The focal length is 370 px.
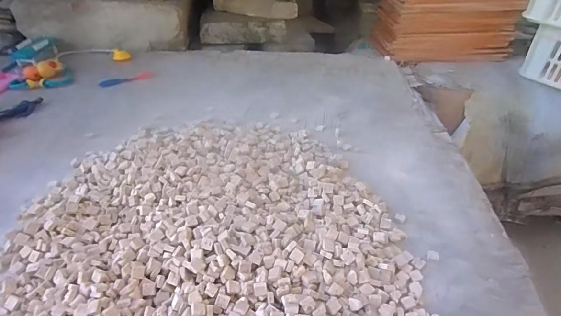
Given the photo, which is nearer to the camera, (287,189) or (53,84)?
(287,189)

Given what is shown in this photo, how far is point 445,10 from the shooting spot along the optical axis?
1007 mm

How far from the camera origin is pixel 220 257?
0.482 m

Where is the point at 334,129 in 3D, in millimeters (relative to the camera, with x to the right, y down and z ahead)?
(116, -60, 793)

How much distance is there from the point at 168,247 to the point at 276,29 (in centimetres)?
89.9

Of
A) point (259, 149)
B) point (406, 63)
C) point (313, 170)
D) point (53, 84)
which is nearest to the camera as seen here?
point (313, 170)

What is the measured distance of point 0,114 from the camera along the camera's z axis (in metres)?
0.840

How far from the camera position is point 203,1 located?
50.85 inches

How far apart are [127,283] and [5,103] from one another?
2.118ft

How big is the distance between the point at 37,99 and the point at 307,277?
31.07 inches

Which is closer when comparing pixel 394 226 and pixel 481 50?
pixel 394 226

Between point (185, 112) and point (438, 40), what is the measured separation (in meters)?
0.737

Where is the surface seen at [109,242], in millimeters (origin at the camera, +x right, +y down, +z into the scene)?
(-248, 123, 547)

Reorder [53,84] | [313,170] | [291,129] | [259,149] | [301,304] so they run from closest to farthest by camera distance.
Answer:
[301,304] < [313,170] < [259,149] < [291,129] < [53,84]

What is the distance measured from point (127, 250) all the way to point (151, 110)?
0.411 m

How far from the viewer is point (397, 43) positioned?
1068 mm

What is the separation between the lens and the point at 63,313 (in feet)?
1.501

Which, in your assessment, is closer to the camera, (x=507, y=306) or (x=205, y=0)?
(x=507, y=306)

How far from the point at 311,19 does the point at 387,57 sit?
1.572ft

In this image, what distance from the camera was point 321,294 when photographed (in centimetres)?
45.3

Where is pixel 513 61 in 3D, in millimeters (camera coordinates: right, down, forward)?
(685, -283, 1086)

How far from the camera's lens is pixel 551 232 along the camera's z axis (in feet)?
3.812

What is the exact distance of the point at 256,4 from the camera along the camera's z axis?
1236 millimetres
